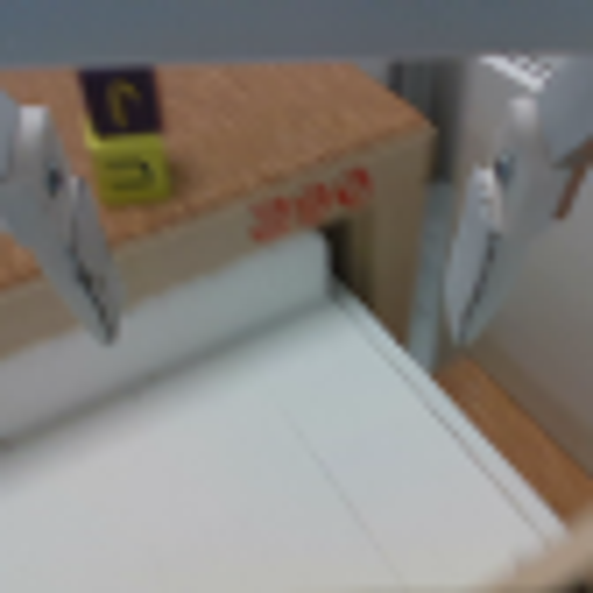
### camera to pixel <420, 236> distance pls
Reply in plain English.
Along the camera's viewing axis, pixel <420, 236> is 502 mm out.

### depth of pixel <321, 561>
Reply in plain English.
Measured from the camera, pixel <321, 561> is 361 mm away.

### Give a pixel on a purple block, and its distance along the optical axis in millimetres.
<130, 102>, 358 mm

